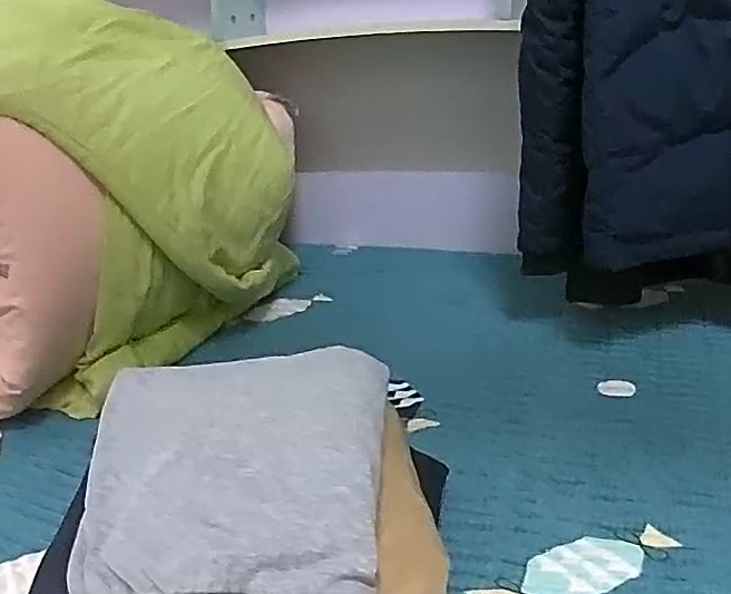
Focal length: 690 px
Would you say the spot at pixel (460, 185) or the spot at pixel (491, 11) is farther from the camera?
the spot at pixel (460, 185)

How much further away from here is the spot at pixel (596, 100) than the spot at pixel (28, 567)?
9.7 cm

Taking depth into account, what's the distance between the spot at pixel (452, 113) and the spot at pixel (28, 567)?
88.8 cm

How far is the spot at pixel (641, 410) from where the picture was taken?
66.5 cm

Quick check: how far is the spot at pixel (491, 11) from the spot at pixel (460, 185)?
29.9 cm

